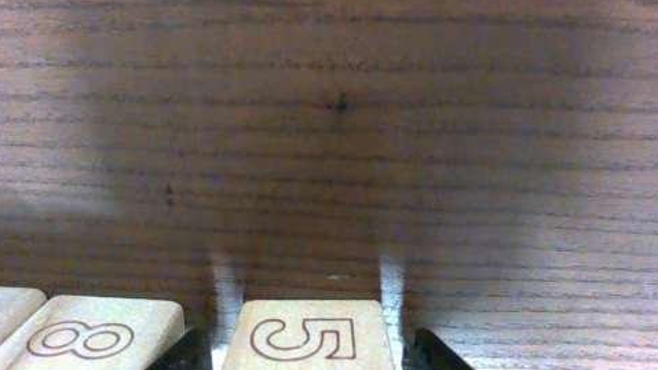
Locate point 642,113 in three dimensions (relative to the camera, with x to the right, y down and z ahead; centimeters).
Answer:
(5.8, -1.3, 8.5)

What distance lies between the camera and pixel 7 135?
0.276 ft

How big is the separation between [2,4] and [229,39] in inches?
1.63

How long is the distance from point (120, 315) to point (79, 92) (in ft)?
0.15

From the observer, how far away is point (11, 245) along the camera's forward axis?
3.59 inches

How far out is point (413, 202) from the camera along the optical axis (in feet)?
0.29

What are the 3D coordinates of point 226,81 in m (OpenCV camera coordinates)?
(-0.019, -0.019, 0.082)

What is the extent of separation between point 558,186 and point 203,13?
74 millimetres

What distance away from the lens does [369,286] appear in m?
0.10

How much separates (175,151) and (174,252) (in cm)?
2.2

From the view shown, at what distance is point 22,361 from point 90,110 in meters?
0.05

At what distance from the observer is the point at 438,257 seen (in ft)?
0.31

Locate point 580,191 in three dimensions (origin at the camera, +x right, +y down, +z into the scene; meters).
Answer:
(0.049, 0.001, 0.090)

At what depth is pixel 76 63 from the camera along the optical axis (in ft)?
0.27

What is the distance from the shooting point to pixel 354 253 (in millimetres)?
93

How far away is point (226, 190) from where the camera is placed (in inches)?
3.48

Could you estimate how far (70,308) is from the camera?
0.09 m

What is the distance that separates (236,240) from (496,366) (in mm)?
65
